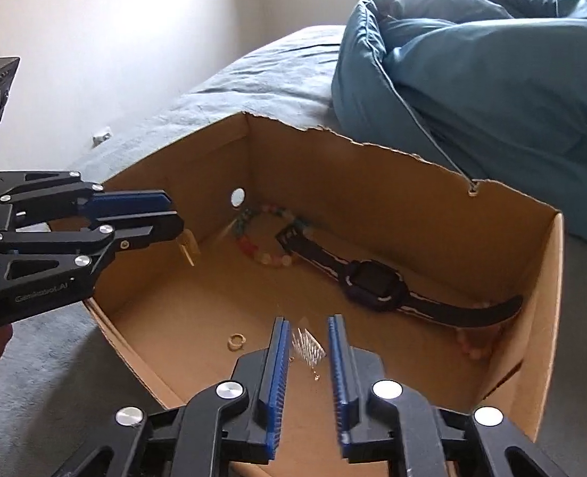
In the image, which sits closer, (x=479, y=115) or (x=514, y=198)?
(x=514, y=198)

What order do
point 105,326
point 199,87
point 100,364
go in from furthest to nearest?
1. point 199,87
2. point 100,364
3. point 105,326

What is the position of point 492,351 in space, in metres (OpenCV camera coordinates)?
(0.147, 0.083, 0.201)

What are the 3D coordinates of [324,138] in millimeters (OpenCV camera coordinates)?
(25, -83, 261)

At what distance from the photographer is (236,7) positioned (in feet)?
4.940

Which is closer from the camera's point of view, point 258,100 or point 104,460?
point 104,460

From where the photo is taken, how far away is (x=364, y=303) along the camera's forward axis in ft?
0.823

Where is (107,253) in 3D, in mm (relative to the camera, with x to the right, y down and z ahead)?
(-89, 6, 138)

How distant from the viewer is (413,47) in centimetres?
35.9

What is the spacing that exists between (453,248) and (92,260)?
0.240 metres

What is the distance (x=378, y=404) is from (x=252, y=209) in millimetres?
300

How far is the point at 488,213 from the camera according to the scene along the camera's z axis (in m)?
0.199

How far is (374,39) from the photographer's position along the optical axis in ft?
1.358

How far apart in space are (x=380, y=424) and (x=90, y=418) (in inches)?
9.08

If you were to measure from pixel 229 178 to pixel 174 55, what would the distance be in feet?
4.572

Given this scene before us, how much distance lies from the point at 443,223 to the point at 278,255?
5.82 inches

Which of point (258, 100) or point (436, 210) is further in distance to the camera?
point (258, 100)

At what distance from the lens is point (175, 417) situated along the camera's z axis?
7.1cm

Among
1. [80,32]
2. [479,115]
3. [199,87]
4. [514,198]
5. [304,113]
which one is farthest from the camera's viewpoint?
[80,32]

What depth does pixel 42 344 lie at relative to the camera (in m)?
0.230

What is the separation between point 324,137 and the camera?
0.260 meters

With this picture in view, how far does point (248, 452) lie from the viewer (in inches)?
2.49

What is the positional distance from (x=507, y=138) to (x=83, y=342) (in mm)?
465
